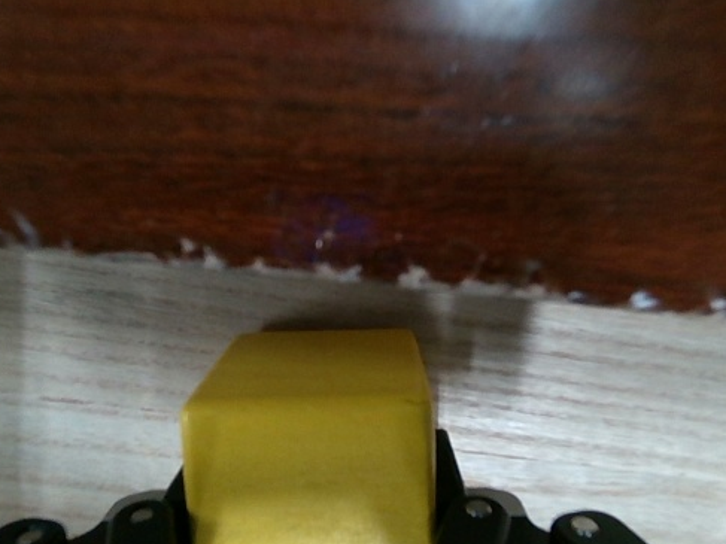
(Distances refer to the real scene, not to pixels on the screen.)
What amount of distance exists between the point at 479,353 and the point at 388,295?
0.029m

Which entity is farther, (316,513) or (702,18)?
(316,513)

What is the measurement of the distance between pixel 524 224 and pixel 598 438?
0.117m

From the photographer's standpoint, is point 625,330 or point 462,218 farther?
point 625,330

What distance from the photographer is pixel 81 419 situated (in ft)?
0.540

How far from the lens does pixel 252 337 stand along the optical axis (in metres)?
0.155

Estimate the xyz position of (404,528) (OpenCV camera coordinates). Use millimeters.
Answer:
(8, 52, 119)

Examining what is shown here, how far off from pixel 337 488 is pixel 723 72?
0.098 meters

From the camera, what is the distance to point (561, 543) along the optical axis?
105 mm

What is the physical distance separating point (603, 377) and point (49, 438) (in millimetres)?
156

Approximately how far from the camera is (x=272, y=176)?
6.6cm

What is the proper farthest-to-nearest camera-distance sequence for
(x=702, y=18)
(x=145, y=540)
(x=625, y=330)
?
(x=625, y=330) > (x=145, y=540) > (x=702, y=18)

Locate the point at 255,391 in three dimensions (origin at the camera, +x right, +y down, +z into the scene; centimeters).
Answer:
(-2.3, 2.5, 12.4)

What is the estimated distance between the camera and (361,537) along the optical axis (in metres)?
0.120

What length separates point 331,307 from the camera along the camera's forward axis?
15.6cm

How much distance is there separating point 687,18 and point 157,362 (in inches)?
5.74

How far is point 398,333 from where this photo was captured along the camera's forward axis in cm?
15.2

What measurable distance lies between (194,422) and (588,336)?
0.336ft

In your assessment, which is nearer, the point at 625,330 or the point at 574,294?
the point at 574,294

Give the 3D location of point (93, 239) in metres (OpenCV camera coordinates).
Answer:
(-0.032, -0.004, 0.068)

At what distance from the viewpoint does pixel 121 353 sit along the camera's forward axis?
0.161 meters

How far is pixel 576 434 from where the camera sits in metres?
0.160

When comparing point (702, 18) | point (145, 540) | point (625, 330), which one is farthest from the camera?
point (625, 330)
